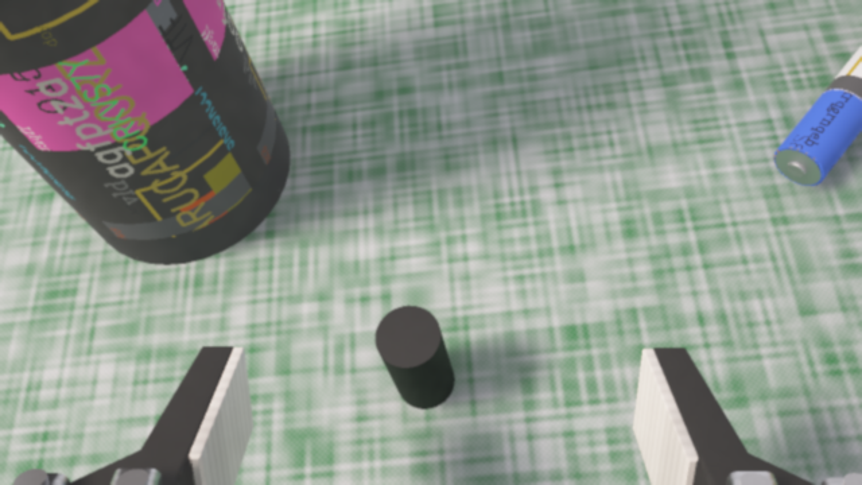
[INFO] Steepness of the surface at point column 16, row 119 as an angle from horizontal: 90°
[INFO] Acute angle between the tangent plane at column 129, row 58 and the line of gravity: 0°
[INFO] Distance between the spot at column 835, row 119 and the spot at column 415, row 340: 129 mm
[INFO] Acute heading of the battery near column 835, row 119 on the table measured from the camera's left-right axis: 48°
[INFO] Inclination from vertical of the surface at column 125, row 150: 0°
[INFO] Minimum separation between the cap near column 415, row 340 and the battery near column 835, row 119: 105 mm
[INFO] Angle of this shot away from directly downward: 30°
